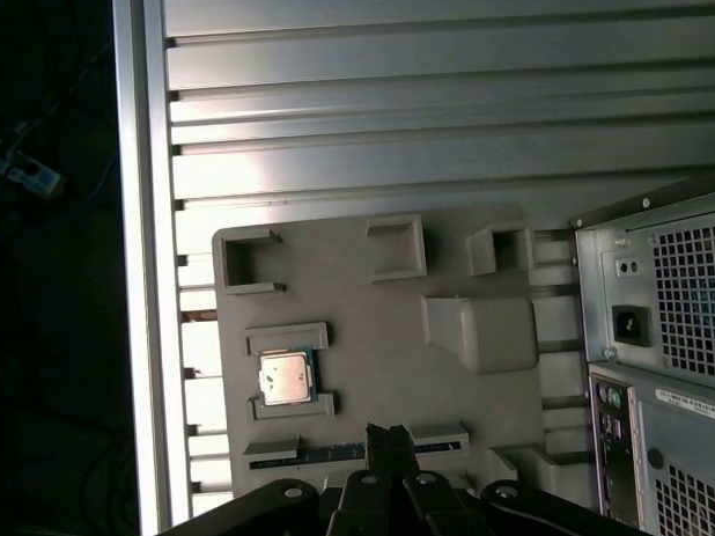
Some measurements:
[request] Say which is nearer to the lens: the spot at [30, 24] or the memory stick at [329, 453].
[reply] the memory stick at [329, 453]
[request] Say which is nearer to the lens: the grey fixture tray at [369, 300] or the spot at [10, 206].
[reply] the grey fixture tray at [369, 300]
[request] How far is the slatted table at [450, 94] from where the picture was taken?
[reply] about 33 cm
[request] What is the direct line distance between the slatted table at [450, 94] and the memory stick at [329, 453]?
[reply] about 26 cm
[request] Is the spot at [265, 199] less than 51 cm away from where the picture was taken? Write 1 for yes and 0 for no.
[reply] 1
